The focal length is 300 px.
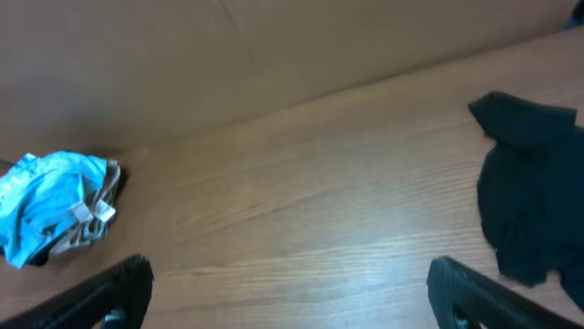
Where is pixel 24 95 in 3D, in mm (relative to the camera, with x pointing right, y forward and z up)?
(-583, 644, 149)

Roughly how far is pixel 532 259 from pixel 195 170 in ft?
2.297

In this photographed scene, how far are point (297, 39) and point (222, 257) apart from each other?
47.3cm

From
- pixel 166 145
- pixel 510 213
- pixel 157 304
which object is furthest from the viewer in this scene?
pixel 166 145

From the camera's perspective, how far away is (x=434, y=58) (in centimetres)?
67.6

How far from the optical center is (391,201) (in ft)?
1.851

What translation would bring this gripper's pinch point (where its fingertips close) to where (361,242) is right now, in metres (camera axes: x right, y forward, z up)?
(0.134, 0.452, -0.112)

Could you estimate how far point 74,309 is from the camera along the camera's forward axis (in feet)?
0.203

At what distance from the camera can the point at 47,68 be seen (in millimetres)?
589

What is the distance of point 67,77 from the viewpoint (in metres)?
0.610

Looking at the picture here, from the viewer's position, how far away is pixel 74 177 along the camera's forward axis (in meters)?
0.692

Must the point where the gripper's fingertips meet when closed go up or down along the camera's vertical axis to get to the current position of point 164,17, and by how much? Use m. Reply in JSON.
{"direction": "up", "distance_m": 0.292}

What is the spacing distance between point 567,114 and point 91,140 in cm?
108.6

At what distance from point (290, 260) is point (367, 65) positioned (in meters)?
0.458

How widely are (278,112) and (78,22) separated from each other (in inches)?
17.38

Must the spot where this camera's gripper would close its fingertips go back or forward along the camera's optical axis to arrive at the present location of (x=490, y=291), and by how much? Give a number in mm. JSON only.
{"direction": "back", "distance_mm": 27}

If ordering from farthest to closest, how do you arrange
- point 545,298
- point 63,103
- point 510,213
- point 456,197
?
point 63,103 > point 456,197 > point 510,213 > point 545,298

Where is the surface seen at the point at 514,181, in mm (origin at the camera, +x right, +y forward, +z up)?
(384, 500, -31)

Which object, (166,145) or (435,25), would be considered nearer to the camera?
(435,25)

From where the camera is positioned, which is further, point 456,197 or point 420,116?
point 420,116

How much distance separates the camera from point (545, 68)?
595mm

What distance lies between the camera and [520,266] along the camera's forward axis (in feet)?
1.453

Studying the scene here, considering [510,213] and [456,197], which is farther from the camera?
[456,197]

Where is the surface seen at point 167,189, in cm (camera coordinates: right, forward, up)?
(-31.5, 76.4, -6.8)

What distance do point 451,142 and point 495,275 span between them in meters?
0.252

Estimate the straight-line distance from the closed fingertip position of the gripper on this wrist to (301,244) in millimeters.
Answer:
502

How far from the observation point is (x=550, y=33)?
0.636m
